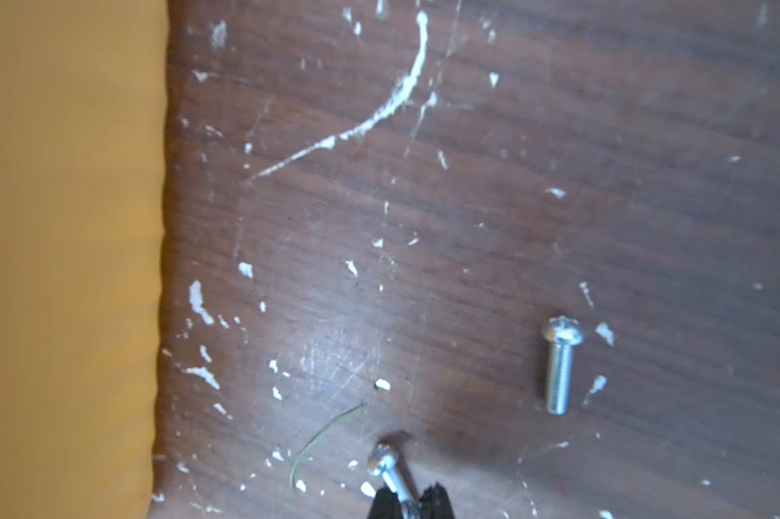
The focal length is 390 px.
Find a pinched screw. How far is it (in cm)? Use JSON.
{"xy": [391, 474], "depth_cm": 11.2}
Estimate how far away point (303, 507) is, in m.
0.126
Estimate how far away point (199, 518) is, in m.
0.135
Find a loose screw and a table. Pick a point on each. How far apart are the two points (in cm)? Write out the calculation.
Loose screw: at (557, 368), depth ≈ 9.8 cm
Table: at (654, 139), depth ≈ 8.5 cm
Difference across the image ≈ 5.2 cm
Depth difference = 9.8 − 8.5 = 1.3 cm
Straight-line distance = √(difference across the image² + depth difference²) = √(5.2² + 1.3²) = 5.4 cm
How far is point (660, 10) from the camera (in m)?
0.079
